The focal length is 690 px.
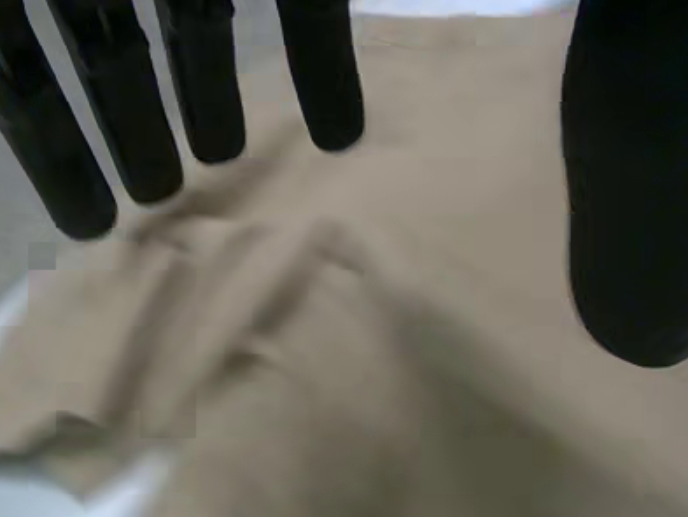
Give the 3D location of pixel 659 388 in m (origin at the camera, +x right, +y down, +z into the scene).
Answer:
(0.101, 0.042, 0.223)

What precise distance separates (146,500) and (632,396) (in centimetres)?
21.4

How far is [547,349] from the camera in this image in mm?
252

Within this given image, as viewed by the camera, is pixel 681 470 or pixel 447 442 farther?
pixel 447 442

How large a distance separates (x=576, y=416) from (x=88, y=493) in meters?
0.25

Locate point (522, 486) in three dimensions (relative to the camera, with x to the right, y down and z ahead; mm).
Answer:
(58, 74, 220)

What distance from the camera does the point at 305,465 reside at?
27.4cm

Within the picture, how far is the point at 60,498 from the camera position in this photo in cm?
34.8

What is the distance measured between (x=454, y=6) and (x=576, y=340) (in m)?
0.42

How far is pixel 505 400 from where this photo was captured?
0.802ft

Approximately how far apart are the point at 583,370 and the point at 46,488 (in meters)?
0.29

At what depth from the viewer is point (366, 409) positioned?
10.94 inches

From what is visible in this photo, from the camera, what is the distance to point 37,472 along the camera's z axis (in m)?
0.38

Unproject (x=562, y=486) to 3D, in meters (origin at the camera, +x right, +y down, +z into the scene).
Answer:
(0.068, 0.071, 0.214)

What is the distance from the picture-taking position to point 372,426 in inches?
10.67

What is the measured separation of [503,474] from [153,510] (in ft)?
0.52

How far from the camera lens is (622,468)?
20.8 cm

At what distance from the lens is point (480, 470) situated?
232 millimetres

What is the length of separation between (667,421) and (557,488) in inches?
1.55
